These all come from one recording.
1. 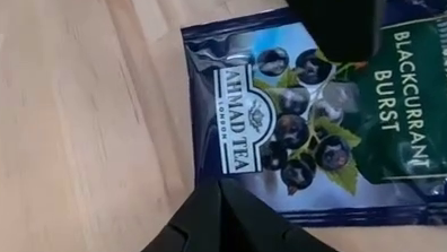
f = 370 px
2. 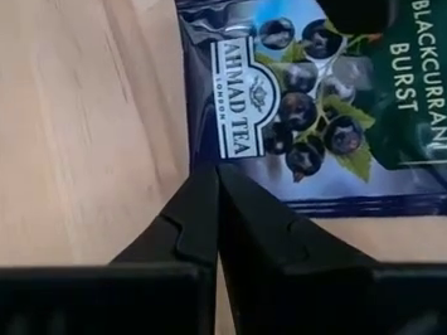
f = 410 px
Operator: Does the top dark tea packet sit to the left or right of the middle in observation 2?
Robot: Right.
